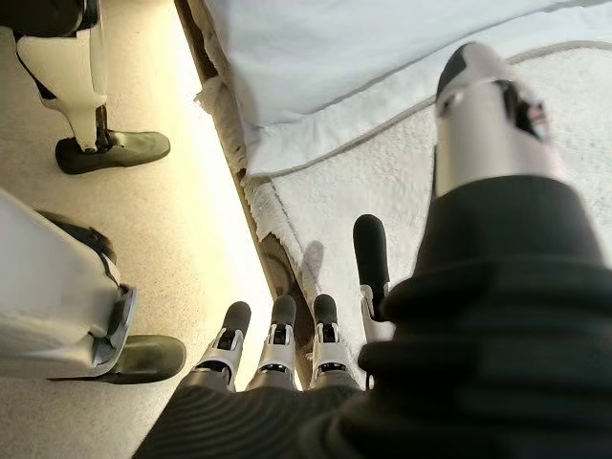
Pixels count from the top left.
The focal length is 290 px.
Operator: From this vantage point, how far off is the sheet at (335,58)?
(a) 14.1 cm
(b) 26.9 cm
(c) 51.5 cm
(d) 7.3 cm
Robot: (b) 26.9 cm
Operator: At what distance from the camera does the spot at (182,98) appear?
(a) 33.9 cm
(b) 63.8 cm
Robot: (b) 63.8 cm
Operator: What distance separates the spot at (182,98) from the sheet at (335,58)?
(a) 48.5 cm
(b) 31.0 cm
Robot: (a) 48.5 cm
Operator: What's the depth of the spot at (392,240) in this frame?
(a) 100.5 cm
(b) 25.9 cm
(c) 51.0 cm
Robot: (b) 25.9 cm
